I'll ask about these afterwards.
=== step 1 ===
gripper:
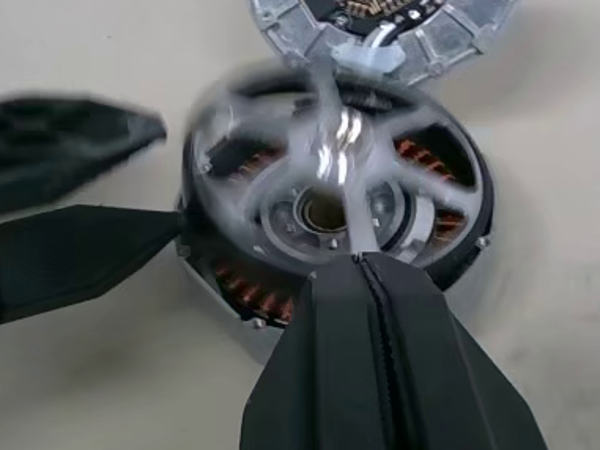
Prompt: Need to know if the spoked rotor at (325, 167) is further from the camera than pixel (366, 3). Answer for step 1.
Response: No

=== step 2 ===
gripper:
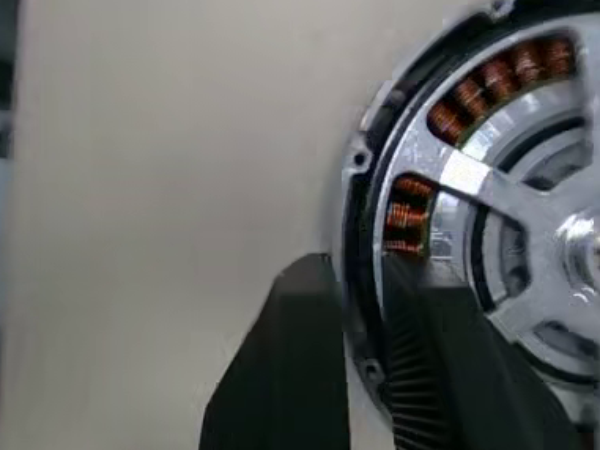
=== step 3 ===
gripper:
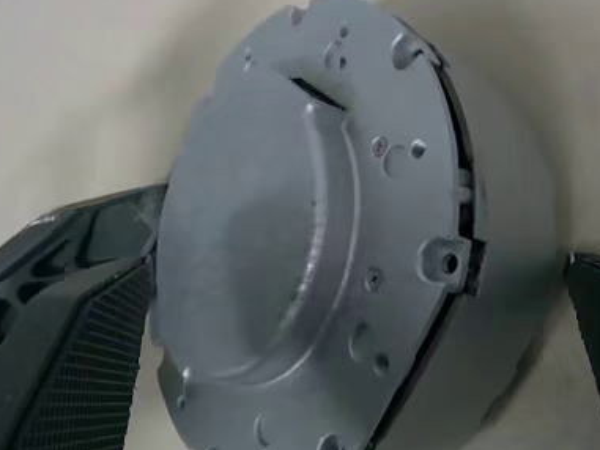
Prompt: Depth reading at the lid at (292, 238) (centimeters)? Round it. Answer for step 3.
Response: 10 cm

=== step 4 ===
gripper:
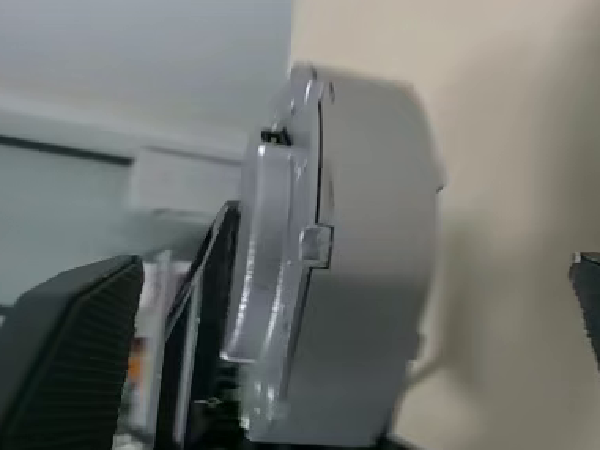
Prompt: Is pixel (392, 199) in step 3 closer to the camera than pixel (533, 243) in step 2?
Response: Yes

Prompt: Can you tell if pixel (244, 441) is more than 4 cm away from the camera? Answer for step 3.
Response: Yes

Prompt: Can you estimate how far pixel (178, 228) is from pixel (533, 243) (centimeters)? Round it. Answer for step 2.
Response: 6 cm

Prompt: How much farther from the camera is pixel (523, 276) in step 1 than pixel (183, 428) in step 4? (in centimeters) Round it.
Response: 4 cm

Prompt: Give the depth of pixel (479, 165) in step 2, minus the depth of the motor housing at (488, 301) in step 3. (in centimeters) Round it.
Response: 3 cm

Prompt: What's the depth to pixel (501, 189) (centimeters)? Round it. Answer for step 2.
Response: 11 cm

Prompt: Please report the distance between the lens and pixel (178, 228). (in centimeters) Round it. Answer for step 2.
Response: 12 cm

